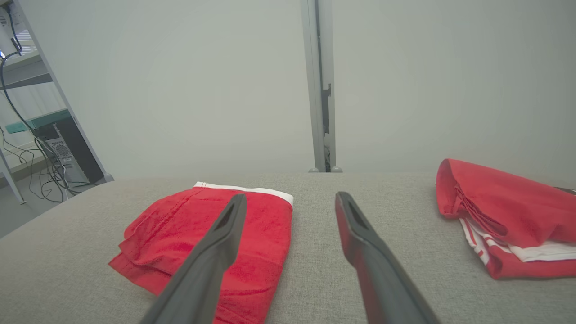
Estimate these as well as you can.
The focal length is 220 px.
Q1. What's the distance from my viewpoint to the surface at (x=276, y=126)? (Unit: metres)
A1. 0.708 meters

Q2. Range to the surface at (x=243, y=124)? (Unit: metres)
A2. 0.729 meters

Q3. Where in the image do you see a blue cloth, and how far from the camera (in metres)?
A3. I don't see any blue cloth in this image.

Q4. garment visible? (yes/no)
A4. yes

